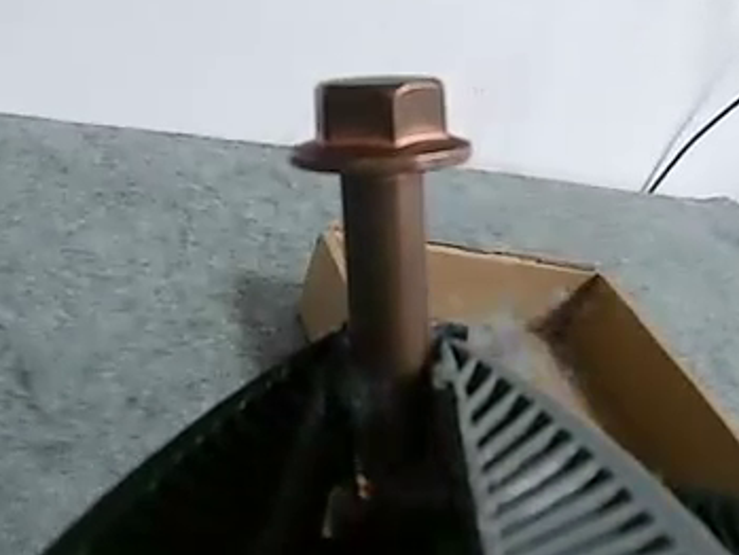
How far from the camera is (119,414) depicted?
322 mm

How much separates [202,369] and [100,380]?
39mm

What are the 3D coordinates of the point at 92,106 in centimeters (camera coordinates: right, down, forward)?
(-14.0, -8.6, 48.4)

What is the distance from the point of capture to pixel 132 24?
1.532 feet

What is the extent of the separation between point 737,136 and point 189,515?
744 mm

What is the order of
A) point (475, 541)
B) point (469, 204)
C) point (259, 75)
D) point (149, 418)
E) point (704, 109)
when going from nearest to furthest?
1. point (475, 541)
2. point (149, 418)
3. point (259, 75)
4. point (469, 204)
5. point (704, 109)

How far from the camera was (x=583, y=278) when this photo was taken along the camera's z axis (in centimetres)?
46.2

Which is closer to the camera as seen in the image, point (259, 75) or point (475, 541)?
point (475, 541)

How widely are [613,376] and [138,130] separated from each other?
0.272 m

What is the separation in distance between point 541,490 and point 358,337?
0.115 ft

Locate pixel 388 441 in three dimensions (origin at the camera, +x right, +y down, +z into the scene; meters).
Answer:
(0.002, 0.021, 0.123)

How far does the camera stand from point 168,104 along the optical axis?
0.503 meters

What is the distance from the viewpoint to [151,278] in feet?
1.293

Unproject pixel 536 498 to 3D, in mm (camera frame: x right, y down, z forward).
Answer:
(16, 21, 92)

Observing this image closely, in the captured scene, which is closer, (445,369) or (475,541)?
(475,541)

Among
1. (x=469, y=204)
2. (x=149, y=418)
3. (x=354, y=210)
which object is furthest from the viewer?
(x=469, y=204)

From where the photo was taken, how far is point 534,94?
0.628m

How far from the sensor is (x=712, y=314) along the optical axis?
1.897 feet

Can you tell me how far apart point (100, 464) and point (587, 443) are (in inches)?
9.06

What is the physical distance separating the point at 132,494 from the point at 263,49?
43.7 cm

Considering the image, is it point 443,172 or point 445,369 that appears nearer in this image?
point 445,369

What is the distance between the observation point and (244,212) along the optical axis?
471 millimetres

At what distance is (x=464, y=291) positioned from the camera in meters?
0.444
